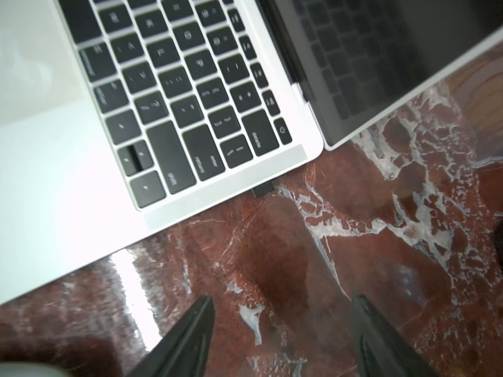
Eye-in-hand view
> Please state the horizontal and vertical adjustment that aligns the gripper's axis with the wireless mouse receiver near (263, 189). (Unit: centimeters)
1.3 to the left / 2.2 up
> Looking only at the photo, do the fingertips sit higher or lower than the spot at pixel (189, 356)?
higher
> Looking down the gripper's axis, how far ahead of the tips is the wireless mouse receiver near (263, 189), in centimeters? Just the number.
6.3
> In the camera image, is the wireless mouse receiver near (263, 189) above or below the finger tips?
above
